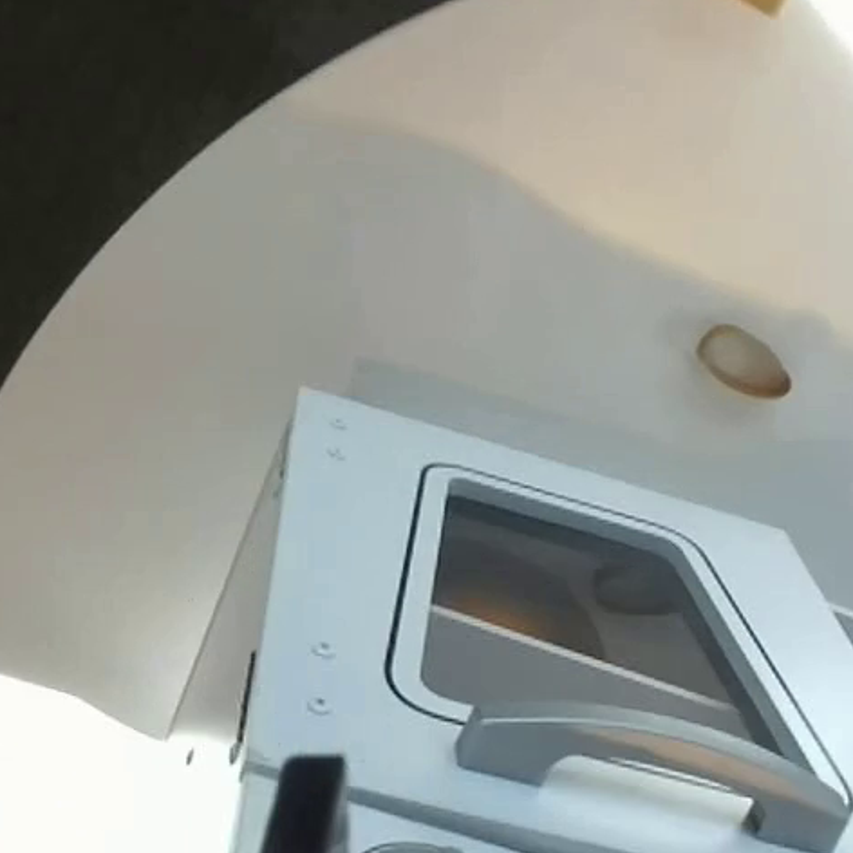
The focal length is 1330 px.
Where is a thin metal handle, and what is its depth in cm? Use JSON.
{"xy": [519, 736], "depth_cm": 38.6}
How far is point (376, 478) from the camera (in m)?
0.55
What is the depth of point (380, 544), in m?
0.50
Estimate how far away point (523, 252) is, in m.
0.65
